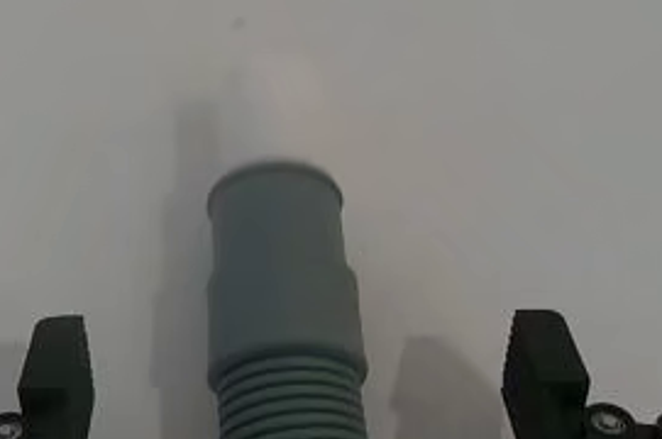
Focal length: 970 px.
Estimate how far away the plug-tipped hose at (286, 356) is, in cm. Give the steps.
Actual span ≈ 2.6 cm
Edge pixels: (210, 367), (362, 347)
Span in pixels = sqrt((362 - 210)^2 + (367 - 347)^2) = 153 px
Depth = focal length * actual span / span in pixels = 970 * 2.6 / 153 = 16.5 cm
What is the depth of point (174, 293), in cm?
19.2
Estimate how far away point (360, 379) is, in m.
0.16
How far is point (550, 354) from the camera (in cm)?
15.7
